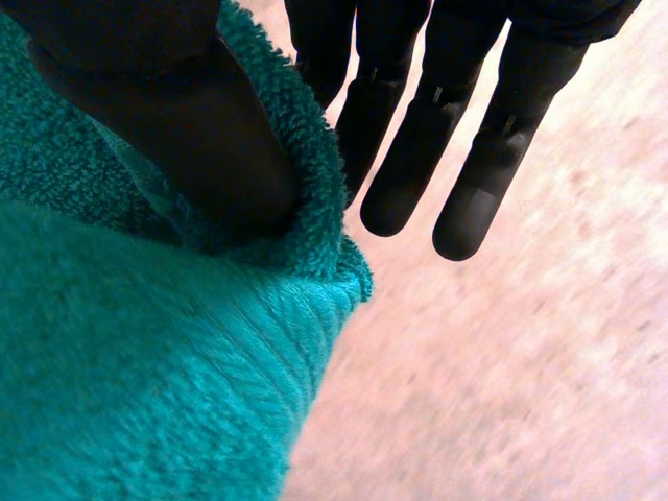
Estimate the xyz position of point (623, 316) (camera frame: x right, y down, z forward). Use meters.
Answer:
(0.442, 0.105, 0.614)

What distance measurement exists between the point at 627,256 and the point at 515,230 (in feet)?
0.620

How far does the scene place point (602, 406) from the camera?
604 millimetres

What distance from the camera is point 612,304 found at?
61.2 cm

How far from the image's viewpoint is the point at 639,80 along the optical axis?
2.081 feet

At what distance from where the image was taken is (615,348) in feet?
2.003

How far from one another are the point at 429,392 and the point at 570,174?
1.261ft

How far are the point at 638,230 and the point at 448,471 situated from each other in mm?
460

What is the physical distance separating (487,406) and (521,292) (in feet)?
0.555

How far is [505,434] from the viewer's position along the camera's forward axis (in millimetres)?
582

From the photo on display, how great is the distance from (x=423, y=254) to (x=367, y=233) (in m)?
0.084

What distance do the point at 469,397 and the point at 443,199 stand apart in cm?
28.1

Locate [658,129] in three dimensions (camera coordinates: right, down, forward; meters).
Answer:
(0.511, -0.183, 0.635)

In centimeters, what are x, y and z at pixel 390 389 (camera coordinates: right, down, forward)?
(8.3, 19.6, 56.3)

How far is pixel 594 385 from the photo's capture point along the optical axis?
1.981 ft

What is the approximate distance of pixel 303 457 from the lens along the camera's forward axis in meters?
0.544

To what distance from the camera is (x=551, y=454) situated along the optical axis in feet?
1.936

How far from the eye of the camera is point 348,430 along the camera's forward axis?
1.813 ft
